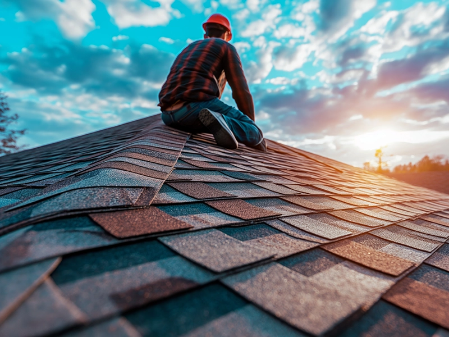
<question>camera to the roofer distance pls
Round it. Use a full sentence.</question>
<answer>The camera's distance to the roofer comes out to 1.9 m.</answer>
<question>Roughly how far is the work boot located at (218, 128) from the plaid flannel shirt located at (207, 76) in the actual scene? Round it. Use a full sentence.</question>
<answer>Measured in 3D, the distance from the work boot located at (218, 128) to the plaid flannel shirt located at (207, 76) is 0.4 m.</answer>
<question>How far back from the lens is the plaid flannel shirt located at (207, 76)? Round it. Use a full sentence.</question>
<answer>The z-distance from the camera to the plaid flannel shirt located at (207, 76) is 1.9 m.</answer>
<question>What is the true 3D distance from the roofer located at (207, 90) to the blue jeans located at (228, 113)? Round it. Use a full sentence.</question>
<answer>The blue jeans located at (228, 113) lie at a distance from the roofer located at (207, 90) of about 0.2 m.</answer>
